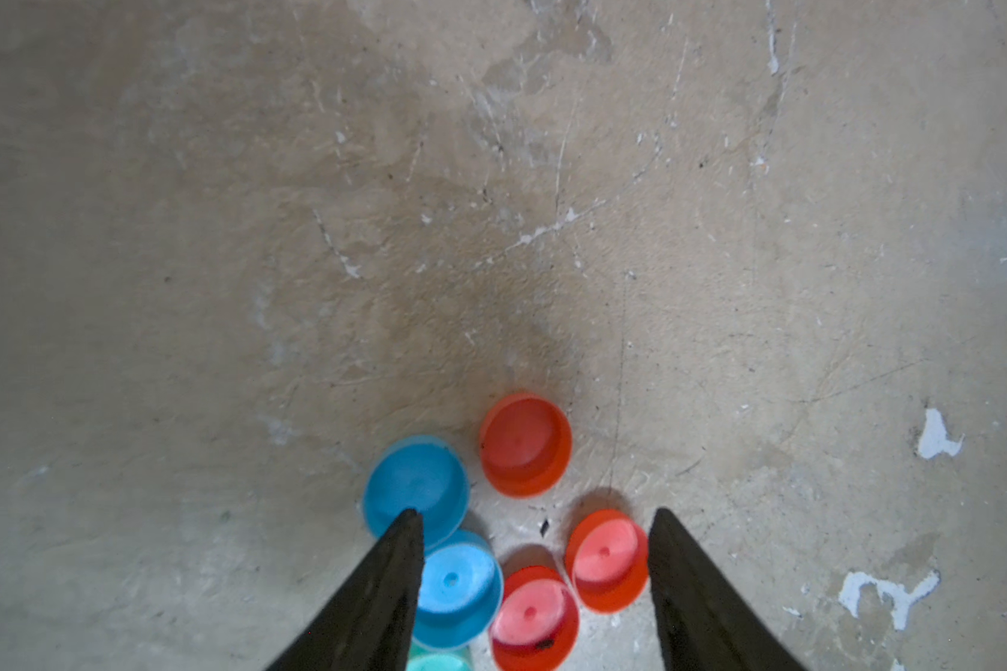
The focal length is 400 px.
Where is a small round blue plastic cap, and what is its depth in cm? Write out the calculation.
Pixel: (419, 477)
Opposite edges: (369, 478), (468, 502)
Size in the image = √((468 - 369)² + (502 - 478)²) = 102 px
Physical size ≈ 2.6 cm
Distance from the camera = focal length × physical size / size in the image = 400 × 2.6 / 102 = 10.2 cm
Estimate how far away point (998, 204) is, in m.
0.19
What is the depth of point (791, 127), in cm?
14.9
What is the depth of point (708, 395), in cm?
13.9
